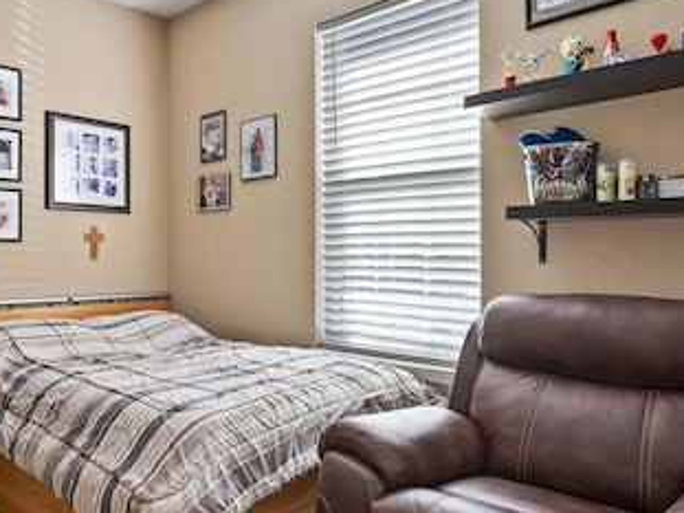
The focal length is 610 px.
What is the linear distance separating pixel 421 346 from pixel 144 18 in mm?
2992

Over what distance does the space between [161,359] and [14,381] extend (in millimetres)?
742

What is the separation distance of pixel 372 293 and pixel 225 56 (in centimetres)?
189

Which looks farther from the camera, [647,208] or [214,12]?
[214,12]

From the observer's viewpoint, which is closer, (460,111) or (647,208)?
(647,208)

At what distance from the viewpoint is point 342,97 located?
11.3 feet

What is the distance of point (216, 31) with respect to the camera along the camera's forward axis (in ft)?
13.2

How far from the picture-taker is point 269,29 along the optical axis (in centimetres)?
373

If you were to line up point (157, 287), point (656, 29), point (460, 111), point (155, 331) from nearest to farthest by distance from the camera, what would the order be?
point (656, 29)
point (460, 111)
point (155, 331)
point (157, 287)

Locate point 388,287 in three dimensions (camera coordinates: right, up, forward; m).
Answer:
(0.21, -0.15, 3.24)

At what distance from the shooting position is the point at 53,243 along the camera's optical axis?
3.62m

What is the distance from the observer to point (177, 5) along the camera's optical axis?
4.13 meters

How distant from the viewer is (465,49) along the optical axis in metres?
2.98

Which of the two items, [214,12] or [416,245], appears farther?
[214,12]

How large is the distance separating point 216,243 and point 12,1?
1.97 metres

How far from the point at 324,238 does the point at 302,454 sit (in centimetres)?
151

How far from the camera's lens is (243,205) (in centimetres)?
387

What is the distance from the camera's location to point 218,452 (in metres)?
1.92

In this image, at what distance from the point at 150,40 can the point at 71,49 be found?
2.25 feet

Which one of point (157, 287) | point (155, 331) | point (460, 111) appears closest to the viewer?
point (460, 111)

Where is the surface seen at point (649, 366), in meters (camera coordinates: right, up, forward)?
(0.89, -0.33, 2.07)

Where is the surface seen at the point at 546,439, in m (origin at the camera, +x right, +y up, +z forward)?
(0.61, -0.56, 2.09)

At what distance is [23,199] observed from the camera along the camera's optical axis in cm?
345
